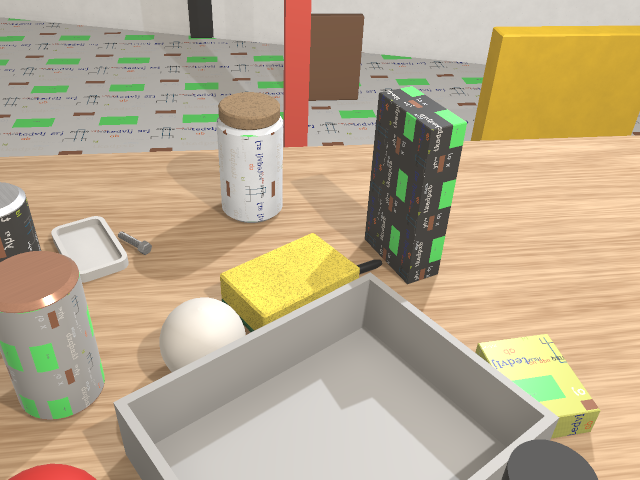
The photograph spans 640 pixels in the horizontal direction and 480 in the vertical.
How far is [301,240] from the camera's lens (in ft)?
2.090

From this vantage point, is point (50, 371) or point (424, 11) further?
point (424, 11)

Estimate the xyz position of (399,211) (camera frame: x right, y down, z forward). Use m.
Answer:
(0.078, -0.028, 0.622)

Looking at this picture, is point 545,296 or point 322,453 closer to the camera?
point 322,453

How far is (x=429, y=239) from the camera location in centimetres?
62.1

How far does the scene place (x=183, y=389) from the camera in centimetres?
47.0

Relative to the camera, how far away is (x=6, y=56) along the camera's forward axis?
10.432 ft

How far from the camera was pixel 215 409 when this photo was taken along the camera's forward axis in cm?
50.7

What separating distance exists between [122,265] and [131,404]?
231 millimetres

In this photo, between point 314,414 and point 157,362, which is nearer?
point 314,414

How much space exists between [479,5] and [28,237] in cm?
307.6

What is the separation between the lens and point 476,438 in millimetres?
495

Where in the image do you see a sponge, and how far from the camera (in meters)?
(285, 280), 0.586 meters

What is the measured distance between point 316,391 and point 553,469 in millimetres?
327

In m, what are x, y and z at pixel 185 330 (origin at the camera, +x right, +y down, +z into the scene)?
(-0.104, 0.070, 0.492)

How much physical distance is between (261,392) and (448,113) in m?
0.293

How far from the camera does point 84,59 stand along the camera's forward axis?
10.455 feet

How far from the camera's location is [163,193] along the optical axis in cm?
76.4

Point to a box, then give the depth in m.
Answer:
[412,181], 0.587 m
